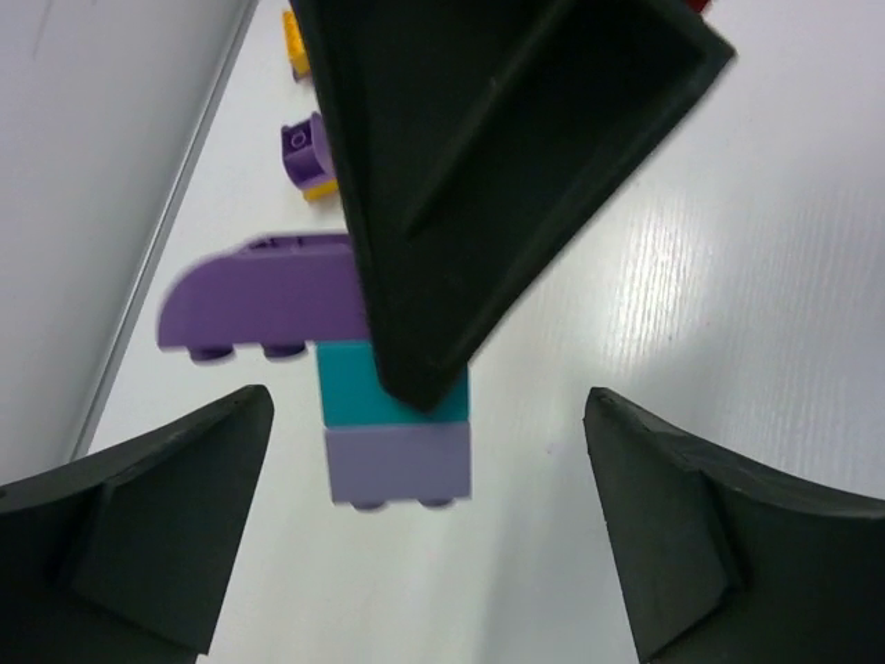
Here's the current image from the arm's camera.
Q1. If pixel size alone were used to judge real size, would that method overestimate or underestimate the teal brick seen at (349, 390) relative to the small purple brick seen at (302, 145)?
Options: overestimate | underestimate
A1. overestimate

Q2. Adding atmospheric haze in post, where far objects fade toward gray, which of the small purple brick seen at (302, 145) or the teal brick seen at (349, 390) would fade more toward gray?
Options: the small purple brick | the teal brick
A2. the small purple brick

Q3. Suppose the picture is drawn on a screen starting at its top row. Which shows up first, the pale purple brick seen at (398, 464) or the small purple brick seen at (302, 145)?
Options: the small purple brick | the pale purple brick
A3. the small purple brick

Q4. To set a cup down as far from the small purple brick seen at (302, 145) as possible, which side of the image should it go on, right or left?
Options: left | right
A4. right

